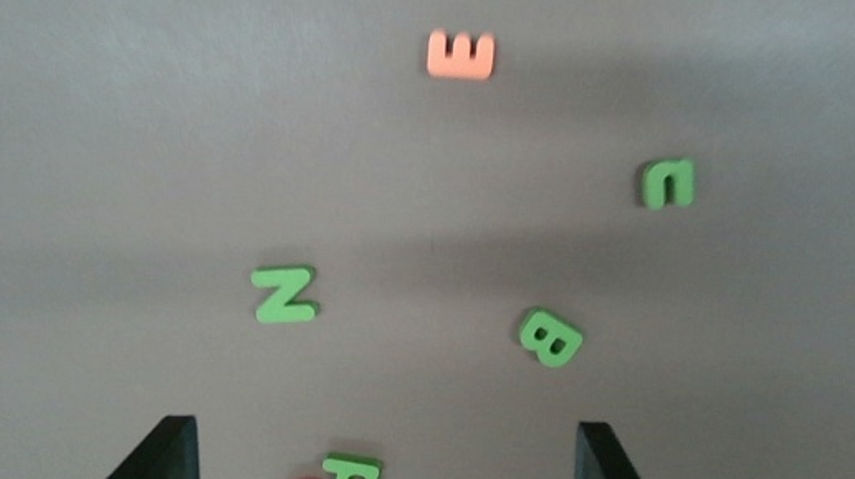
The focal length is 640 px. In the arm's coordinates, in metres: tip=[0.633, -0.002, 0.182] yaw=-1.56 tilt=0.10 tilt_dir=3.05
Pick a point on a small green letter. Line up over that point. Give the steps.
Small green letter: at (354, 471)
Where the gripper would land: (412, 262)
Error right in the image ≈ -0.036 m
Error up in the image ≈ -0.122 m
Image right, in the arm's axes = (cos(yaw), sin(yaw)) = (cos(-1.56), sin(-1.56)) = (0.011, -1.000)
Image up, in the arm's axes = (-sin(yaw), cos(yaw)) = (1.000, 0.011)
Move = error right × image right + error up × image up = -0.036 × (0.011, -1.000) + (-0.122) × (1.000, 0.011) = (-0.122, 0.035) m
Goal = tip + move = (0.633, -0.002) + (-0.122, 0.035) = (0.511, 0.033) m
Length of the move = √((-0.122)² + 0.035²) = 0.127 m
Lined up already (within 0.02 m)? 0.127 ≥ 0.02, so no
